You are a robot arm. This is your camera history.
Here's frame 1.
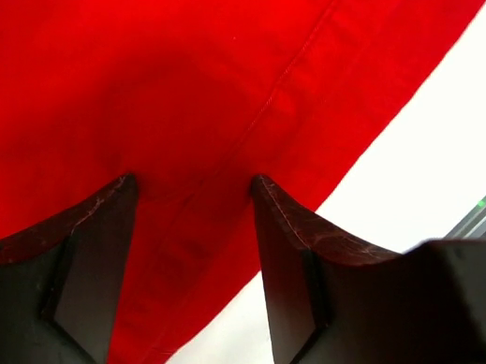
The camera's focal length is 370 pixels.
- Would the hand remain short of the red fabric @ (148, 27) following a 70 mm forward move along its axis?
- no
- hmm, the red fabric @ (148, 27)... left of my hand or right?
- left
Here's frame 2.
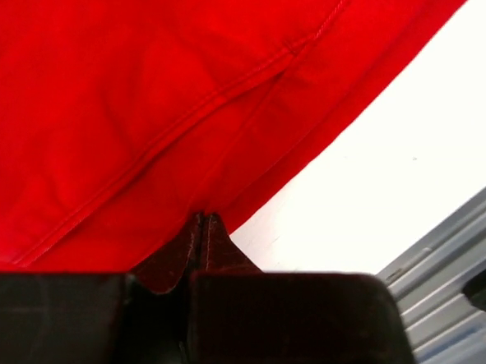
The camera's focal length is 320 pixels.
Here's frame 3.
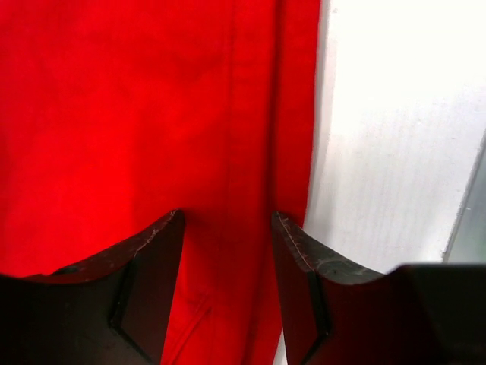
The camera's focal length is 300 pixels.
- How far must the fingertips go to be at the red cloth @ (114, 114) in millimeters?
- 77 mm
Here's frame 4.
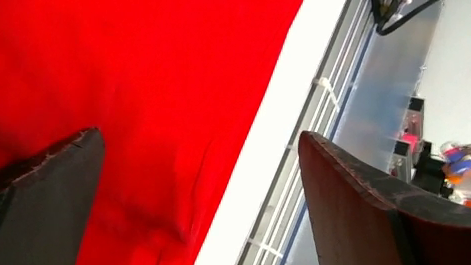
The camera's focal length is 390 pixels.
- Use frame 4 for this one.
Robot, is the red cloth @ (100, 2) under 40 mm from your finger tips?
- no
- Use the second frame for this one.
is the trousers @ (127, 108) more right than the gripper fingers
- no
